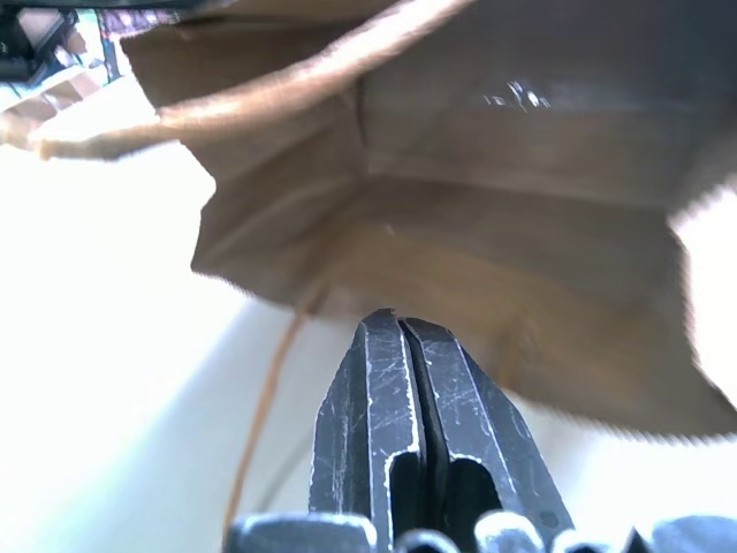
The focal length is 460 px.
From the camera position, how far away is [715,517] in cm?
5.1

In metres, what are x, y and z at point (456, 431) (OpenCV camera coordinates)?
(0.013, 0.021, 0.061)

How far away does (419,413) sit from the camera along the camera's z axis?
63 millimetres

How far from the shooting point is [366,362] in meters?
0.07

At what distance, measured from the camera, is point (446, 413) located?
63 millimetres

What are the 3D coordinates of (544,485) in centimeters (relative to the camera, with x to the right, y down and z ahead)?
(2.3, 2.6, 5.6)

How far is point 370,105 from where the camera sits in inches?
6.76

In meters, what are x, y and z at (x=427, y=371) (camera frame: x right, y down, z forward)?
(0.010, 0.015, 0.069)

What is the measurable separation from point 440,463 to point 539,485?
12 mm

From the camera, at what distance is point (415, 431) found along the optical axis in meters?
0.06

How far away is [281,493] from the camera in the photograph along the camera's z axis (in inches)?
5.55

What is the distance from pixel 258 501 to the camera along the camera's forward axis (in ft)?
0.46

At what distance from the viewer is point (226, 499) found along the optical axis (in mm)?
145
